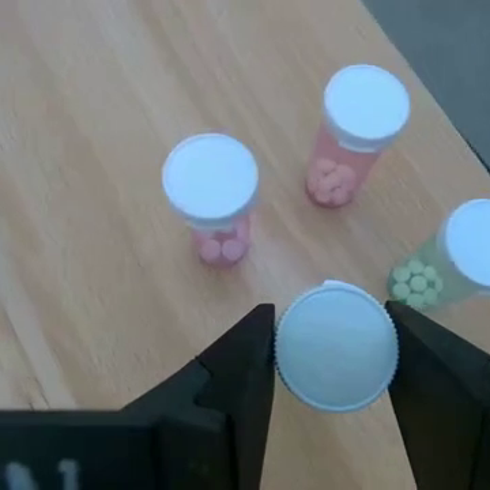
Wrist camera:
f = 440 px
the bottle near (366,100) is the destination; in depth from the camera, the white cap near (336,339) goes farther
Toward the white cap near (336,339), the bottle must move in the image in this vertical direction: down.
